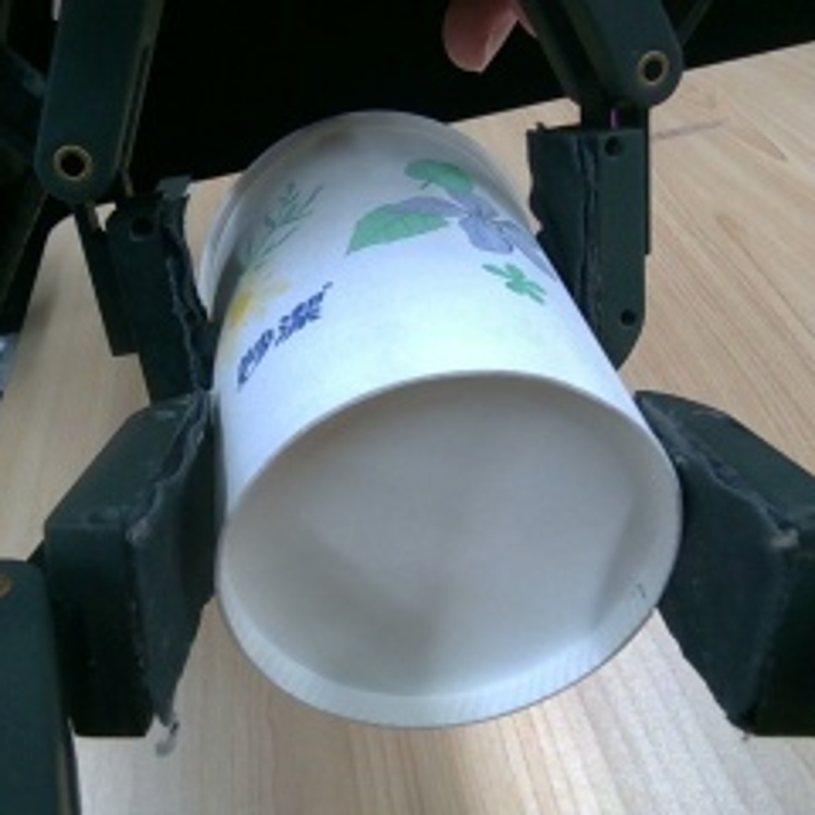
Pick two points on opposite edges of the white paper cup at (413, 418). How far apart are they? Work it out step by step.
Physical size ≈ 4.6 cm
Endpoints: (221, 531), (582, 321)
Size in pixels = √((582 − 221)² + (531 − 321)²) = 418 px
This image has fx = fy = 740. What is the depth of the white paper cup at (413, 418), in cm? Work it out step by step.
Distance = focal length × physical size ÷ size in pixels = 740 × 4.6 ÷ 418 = 8.1 cm
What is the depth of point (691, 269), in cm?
32.8
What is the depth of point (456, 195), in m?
0.096
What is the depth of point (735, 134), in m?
0.405
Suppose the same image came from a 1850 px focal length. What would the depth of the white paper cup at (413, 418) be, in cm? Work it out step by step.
Distance = focal length × physical size ÷ size in pixels = 1850 × 4.6 ÷ 418 = 20.4 cm
